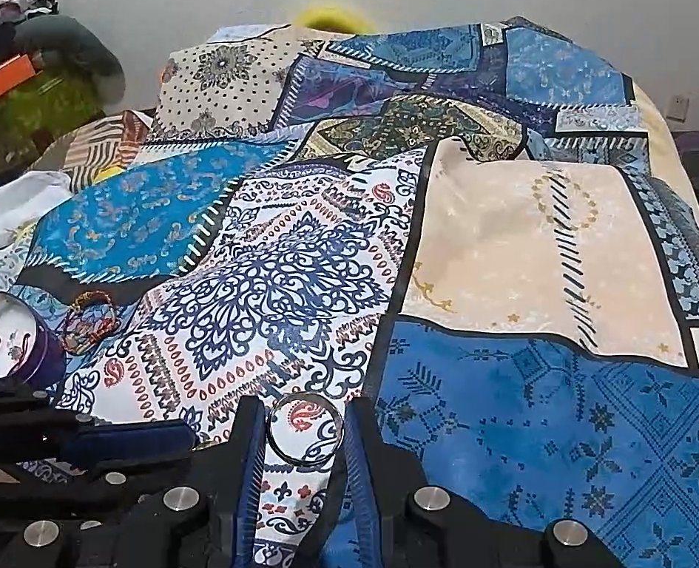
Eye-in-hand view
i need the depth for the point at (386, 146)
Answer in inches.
17.5 inches
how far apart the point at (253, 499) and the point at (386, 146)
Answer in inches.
16.1 inches
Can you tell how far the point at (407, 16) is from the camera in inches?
51.1 inches
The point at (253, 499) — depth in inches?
3.3 inches
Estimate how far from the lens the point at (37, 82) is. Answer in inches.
49.8 inches
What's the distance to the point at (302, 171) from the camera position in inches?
14.8 inches
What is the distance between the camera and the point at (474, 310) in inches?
9.4 inches
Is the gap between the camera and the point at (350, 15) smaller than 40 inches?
No
